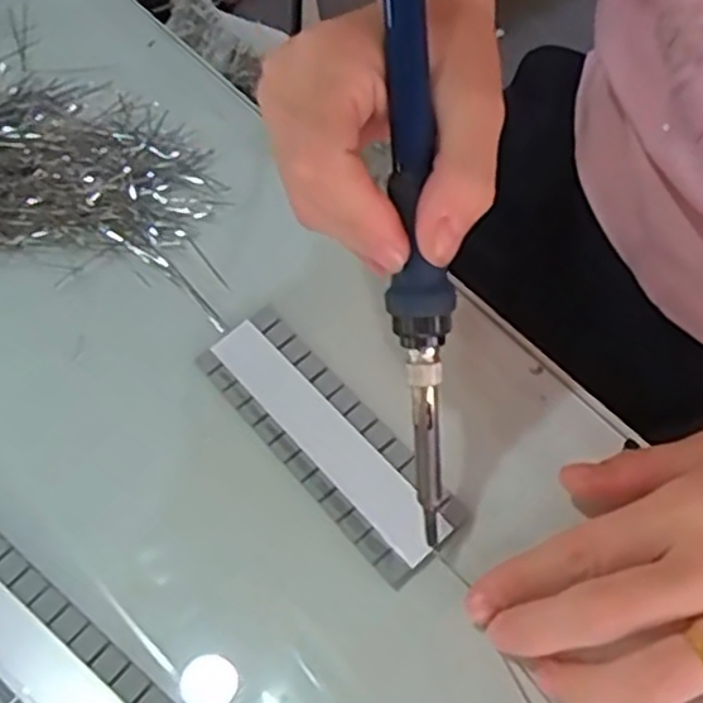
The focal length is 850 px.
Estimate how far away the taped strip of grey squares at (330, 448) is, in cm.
33.1
